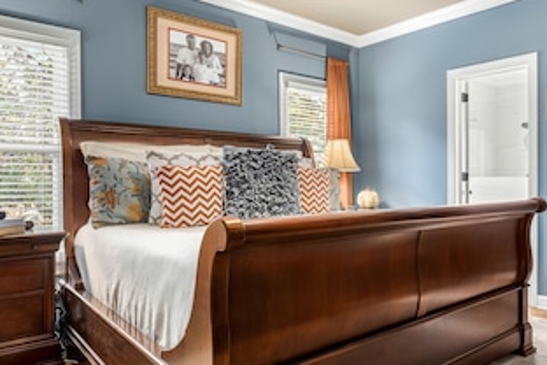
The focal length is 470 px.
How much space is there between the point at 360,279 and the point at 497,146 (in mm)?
4903

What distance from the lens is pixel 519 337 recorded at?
8.35ft

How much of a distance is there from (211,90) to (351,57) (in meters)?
1.86

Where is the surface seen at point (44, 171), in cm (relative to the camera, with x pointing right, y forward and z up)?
(-149, 351, 7)

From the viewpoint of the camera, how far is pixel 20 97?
3.44 meters

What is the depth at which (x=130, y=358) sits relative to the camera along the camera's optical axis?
2.02 meters

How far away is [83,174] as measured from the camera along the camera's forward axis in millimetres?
3387

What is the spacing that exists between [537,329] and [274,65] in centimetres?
321

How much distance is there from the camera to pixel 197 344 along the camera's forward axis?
147 cm

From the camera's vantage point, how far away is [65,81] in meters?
3.60

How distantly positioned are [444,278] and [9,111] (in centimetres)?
293

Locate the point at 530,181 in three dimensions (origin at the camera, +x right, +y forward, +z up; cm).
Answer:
(217, 363, 1)

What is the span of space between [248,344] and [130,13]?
3.08 metres

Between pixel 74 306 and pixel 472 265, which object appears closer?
pixel 472 265

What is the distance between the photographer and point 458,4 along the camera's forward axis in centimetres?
412

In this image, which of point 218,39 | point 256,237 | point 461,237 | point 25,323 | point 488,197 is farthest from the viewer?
point 488,197

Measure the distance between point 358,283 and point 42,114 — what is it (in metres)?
2.67

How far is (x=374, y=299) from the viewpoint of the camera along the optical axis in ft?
5.97

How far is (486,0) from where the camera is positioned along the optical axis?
12.8ft

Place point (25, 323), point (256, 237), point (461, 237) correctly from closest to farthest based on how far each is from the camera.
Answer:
1. point (256, 237)
2. point (461, 237)
3. point (25, 323)

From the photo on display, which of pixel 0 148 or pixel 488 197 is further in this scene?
pixel 488 197

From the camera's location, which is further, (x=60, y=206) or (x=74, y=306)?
(x=60, y=206)

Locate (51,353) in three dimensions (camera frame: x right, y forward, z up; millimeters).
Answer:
(-1191, 2876, -955)
